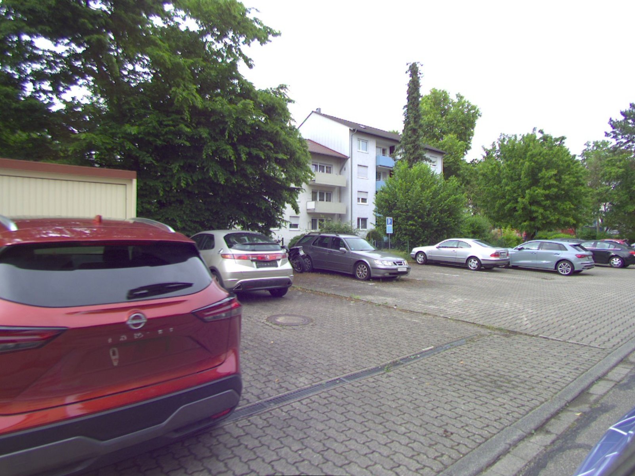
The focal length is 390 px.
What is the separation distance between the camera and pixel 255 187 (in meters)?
15.2

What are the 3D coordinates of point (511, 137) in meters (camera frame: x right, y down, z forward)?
(16.32, -8.12, 33.60)

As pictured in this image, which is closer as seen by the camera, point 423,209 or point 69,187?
point 69,187

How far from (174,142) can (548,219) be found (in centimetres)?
2977

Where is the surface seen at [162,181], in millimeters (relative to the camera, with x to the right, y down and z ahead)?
(-4590, -1617, 11476)

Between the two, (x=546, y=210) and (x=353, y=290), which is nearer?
(x=353, y=290)

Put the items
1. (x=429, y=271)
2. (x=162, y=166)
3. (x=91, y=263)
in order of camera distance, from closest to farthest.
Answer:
(x=91, y=263)
(x=162, y=166)
(x=429, y=271)

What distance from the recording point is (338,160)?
42470mm

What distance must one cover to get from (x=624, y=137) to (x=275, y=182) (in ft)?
131

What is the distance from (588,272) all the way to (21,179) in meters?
20.4

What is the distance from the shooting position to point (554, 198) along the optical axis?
103 feet

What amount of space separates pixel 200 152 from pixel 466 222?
17342mm

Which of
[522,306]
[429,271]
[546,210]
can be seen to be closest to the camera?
[522,306]

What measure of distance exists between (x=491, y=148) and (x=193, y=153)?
30.4 meters

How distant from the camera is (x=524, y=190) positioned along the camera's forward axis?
32012mm

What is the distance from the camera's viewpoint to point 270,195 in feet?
45.2

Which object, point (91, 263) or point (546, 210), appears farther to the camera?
point (546, 210)

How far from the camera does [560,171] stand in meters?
31.2

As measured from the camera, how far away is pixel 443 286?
11665 millimetres

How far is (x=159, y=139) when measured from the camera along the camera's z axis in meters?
10.6

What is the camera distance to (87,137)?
29.8 ft

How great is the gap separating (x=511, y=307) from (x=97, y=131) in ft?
34.6

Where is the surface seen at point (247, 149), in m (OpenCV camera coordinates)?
(-2.05, -2.49, 11.42)
